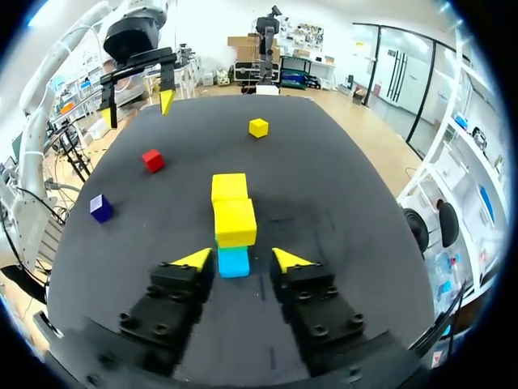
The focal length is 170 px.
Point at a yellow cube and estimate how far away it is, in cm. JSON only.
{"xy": [235, 218], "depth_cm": 12.6}
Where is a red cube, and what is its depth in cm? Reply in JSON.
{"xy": [154, 160], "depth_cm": 27.5}
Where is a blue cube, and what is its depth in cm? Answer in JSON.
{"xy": [232, 259], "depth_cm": 16.1}
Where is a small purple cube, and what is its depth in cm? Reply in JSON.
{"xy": [101, 210], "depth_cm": 19.6}
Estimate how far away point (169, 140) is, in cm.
35.8
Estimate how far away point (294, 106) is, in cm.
50.9
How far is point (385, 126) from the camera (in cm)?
241.9
